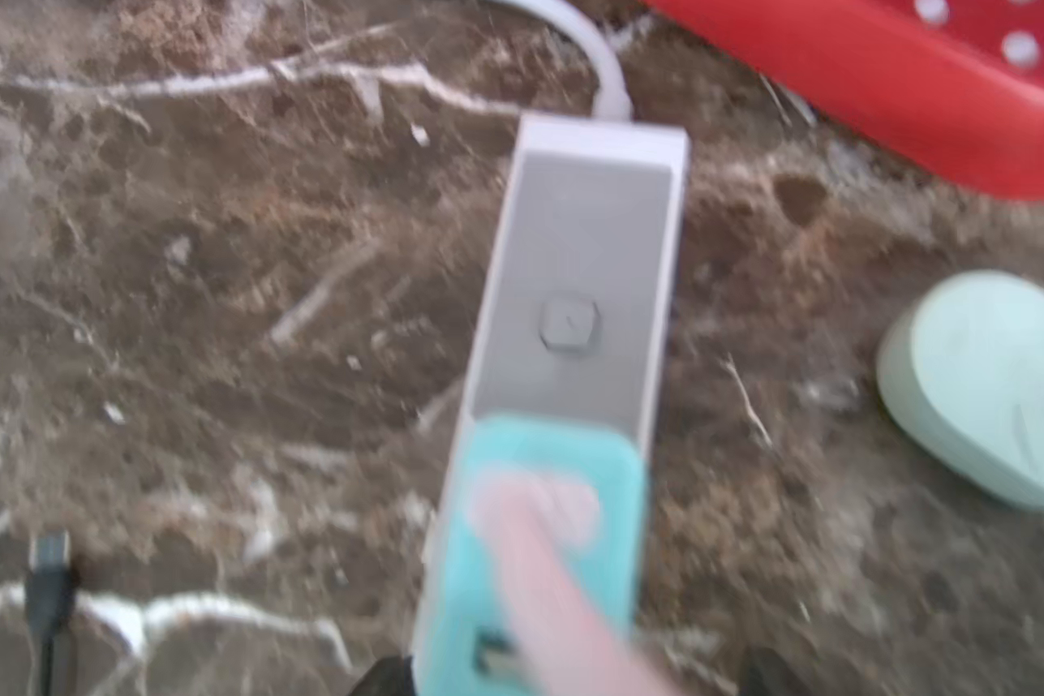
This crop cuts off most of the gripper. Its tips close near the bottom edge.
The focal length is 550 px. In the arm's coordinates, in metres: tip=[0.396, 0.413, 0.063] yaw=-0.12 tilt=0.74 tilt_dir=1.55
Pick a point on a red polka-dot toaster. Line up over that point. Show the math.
Red polka-dot toaster: at (938, 40)
Where the gripper would land: (595, 636)
Error right in the image ≈ 0.083 m
Error up in the image ≈ 0.128 m
Image right, in the arm's axes = (cos(yaw), sin(yaw)) = (cos(-0.12), sin(-0.12)) = (0.993, -0.120)
Image up, in the arm's axes = (-sin(yaw), cos(yaw)) = (0.120, 0.993)
Move = error right * image right + error up * image up = 0.083 * (0.993, -0.120) + 0.128 * (0.120, 0.993) = (0.098, 0.117) m
Target = tip + move = (0.396, 0.413) + (0.098, 0.117) = (0.494, 0.530) m
Distance to move = sqrt(0.098^2 + 0.117^2) = 0.153 m
Lined up before moving (within 0.02 m)? 0.153 >= 0.02, so no
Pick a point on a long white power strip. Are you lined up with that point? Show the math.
Long white power strip: at (585, 242)
Where the gripper would land: (595, 636)
Error right in the image ≈ 0.000 m
Error up in the image ≈ 0.086 m
Image right, in the arm's axes = (cos(yaw), sin(yaw)) = (cos(-0.12), sin(-0.12)) = (0.993, -0.120)
Image up, in the arm's axes = (-sin(yaw), cos(yaw)) = (0.120, 0.993)
Move = error right * image right + error up * image up = 0.000 * (0.993, -0.120) + 0.086 * (0.120, 0.993) = (0.010, 0.085) m
Target = tip + move = (0.396, 0.413) + (0.010, 0.085) = (0.406, 0.498) m
Distance to move = sqrt(0.010^2 + 0.085^2) = 0.086 m
Lined up (within 0.02 m)? 0.086 >= 0.02, so no
